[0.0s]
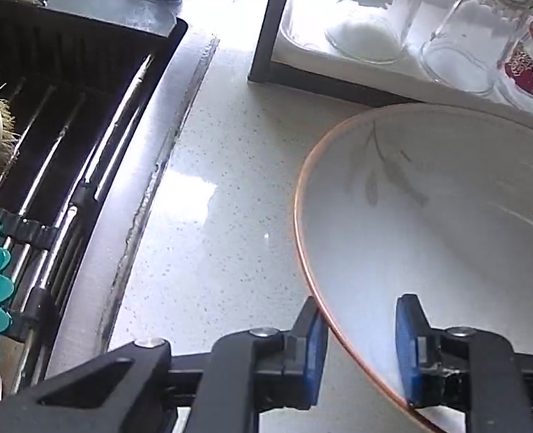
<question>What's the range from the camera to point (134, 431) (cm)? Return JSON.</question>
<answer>{"answer_cm": 7.7}</answer>
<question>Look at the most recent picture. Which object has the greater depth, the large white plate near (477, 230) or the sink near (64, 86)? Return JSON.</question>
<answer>{"answer": "sink"}</answer>
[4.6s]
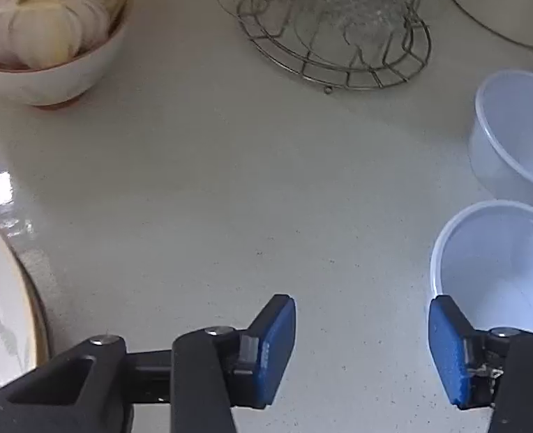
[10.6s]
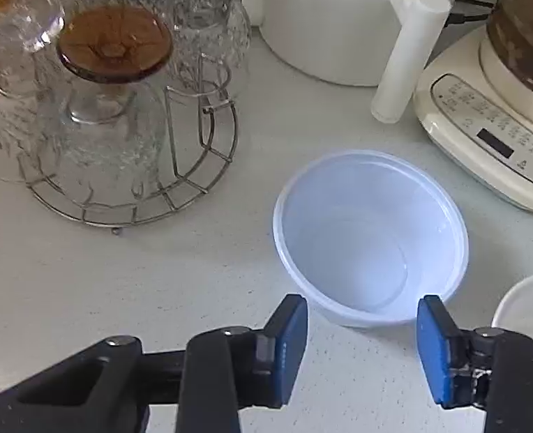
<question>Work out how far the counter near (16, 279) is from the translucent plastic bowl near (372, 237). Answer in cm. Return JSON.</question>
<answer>{"answer_cm": 24.2}</answer>
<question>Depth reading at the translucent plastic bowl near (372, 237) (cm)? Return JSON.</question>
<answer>{"answer_cm": 35.3}</answer>
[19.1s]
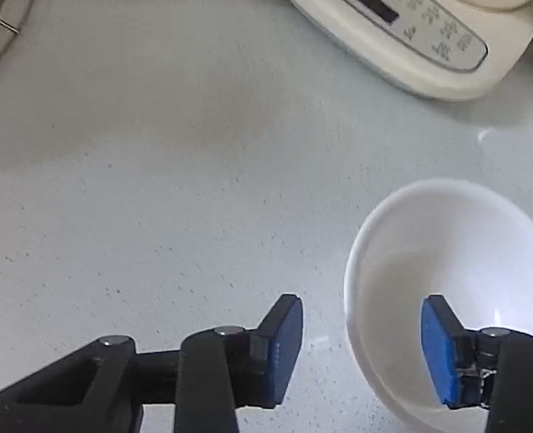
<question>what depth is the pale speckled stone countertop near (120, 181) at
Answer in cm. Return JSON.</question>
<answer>{"answer_cm": 23.9}</answer>
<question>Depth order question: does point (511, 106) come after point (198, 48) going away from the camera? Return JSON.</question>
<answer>{"answer": true}</answer>
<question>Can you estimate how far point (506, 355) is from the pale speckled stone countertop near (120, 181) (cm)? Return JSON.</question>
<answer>{"answer_cm": 19.3}</answer>
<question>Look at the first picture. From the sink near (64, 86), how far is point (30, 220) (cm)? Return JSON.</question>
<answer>{"answer_cm": 11.4}</answer>
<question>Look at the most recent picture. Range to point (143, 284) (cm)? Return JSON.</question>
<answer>{"answer_cm": 22.4}</answer>
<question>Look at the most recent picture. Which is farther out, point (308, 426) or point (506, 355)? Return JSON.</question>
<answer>{"answer": "point (308, 426)"}</answer>
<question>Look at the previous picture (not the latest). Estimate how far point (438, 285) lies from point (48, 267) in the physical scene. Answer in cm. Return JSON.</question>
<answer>{"answer_cm": 24.8}</answer>
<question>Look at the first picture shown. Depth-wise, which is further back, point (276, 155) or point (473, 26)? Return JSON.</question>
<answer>{"answer": "point (473, 26)"}</answer>
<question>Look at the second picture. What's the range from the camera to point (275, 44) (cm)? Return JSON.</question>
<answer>{"answer_cm": 40.1}</answer>
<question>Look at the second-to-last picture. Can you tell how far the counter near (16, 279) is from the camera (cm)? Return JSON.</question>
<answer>{"answer_cm": 31.3}</answer>
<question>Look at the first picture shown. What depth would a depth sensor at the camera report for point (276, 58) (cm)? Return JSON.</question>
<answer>{"answer_cm": 32.5}</answer>
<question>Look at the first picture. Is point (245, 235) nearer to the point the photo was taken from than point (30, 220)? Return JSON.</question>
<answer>{"answer": true}</answer>
